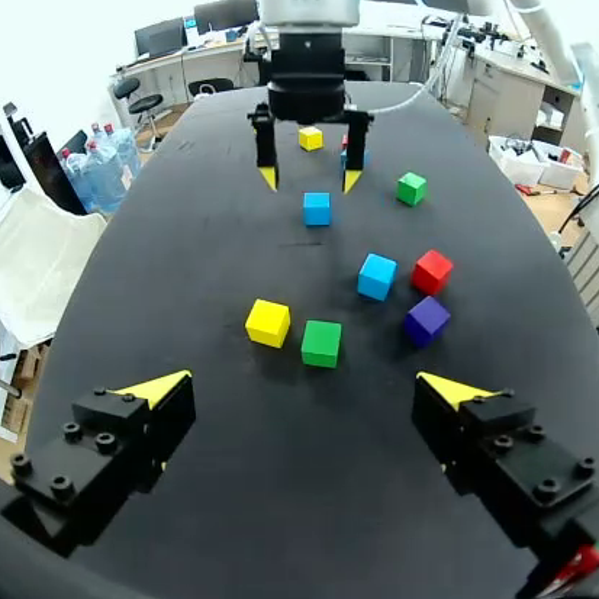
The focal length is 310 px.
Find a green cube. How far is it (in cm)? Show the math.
Position in the image: (322, 335)
Edge pixels: (302, 341), (338, 346)
Size in the image = √((338 - 302)² + (346 - 341)²) = 36 px
Actual size ≈ 3.0 cm
Distance from the camera = focal length × actual size / size in the image = 310 × 3.0 / 36 = 25.8 cm
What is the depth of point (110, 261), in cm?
36.5
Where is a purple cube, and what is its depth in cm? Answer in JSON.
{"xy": [425, 321], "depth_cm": 25.0}
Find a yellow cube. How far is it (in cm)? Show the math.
Position in the image: (267, 324)
Edge pixels: (248, 317), (287, 328)
Size in the image = √((287 - 248)² + (328 - 317)²) = 41 px
Actual size ≈ 3.6 cm
Distance from the camera = focal length × actual size / size in the image = 310 × 3.6 / 41 = 27.2 cm
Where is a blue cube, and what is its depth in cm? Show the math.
Position in the image: (377, 274)
Edge pixels: (368, 297), (383, 257)
Size in the image = √((383 - 368)² + (297 - 257)²) = 43 px
Actual size ≈ 4.2 cm
Distance from the camera = focal length × actual size / size in the image = 310 × 4.2 / 43 = 30.3 cm
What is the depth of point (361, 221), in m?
0.38
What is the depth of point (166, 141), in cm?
60.5
